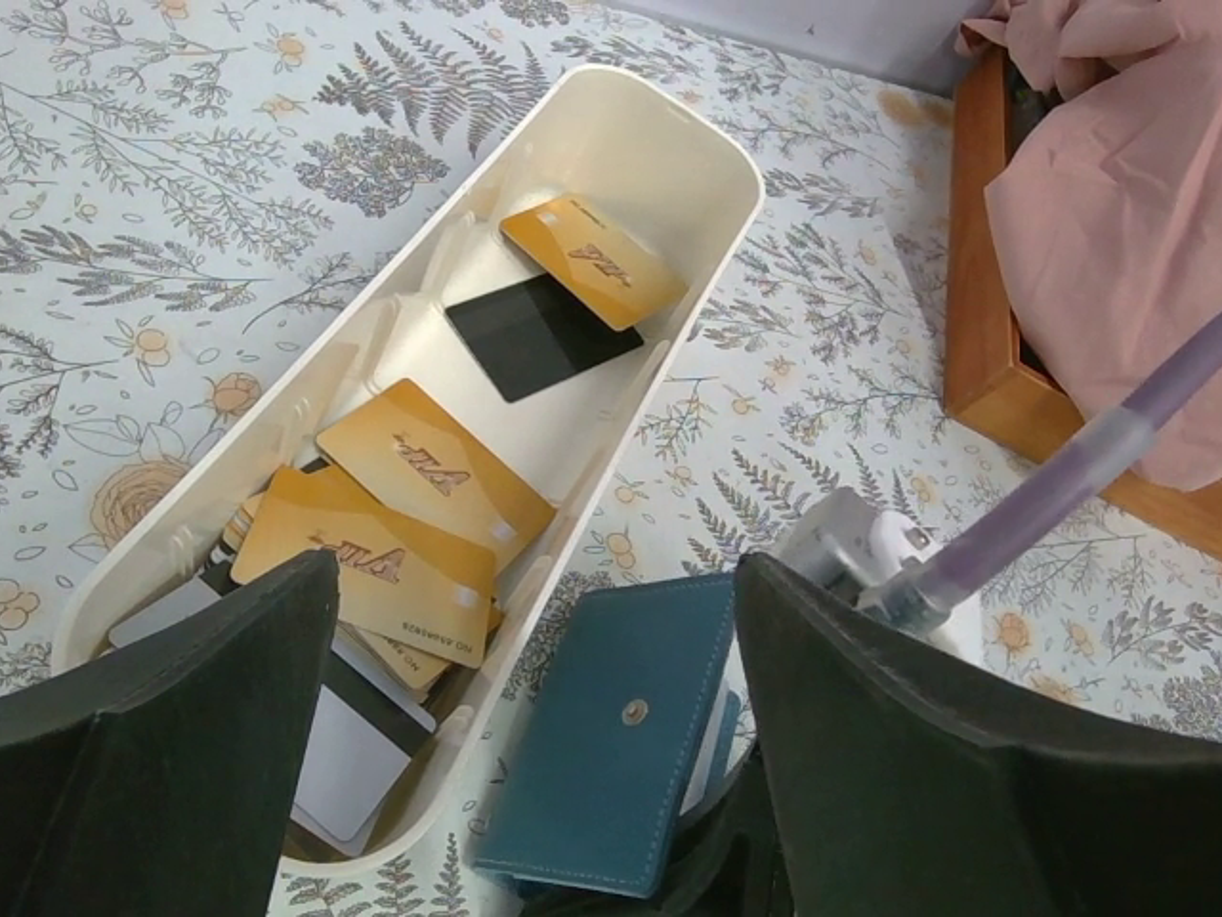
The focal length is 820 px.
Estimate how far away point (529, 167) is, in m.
0.385
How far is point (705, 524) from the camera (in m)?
0.366
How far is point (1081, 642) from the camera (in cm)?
41.3
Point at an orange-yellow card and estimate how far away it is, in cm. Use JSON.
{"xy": [401, 447], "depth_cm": 32.2}
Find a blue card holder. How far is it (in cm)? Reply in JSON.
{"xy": [583, 822], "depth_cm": 24.4}
